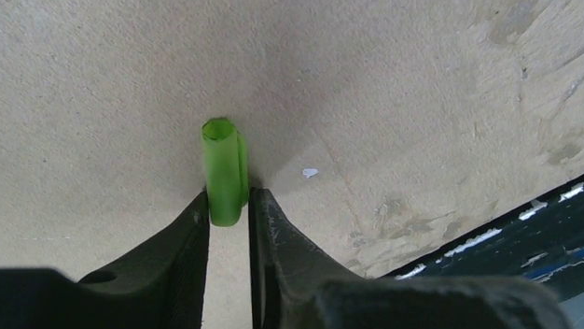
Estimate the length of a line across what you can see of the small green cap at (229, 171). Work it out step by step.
Physical span: about 1.4 cm
Endpoints: (205, 173), (247, 170)
Span in pixels = sqrt((247 - 205)^2 + (173 - 170)^2) = 42 px
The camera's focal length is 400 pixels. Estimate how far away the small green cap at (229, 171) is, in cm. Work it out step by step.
Depth = focal length * physical span / span in pixels = 400 * 1.4 / 42 = 13.3 cm
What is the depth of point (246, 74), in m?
0.117
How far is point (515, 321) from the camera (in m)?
0.033
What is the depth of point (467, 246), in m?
0.198
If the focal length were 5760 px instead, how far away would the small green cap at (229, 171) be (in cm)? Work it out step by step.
Depth = focal length * physical span / span in pixels = 5760 * 1.4 / 42 = 192.0 cm
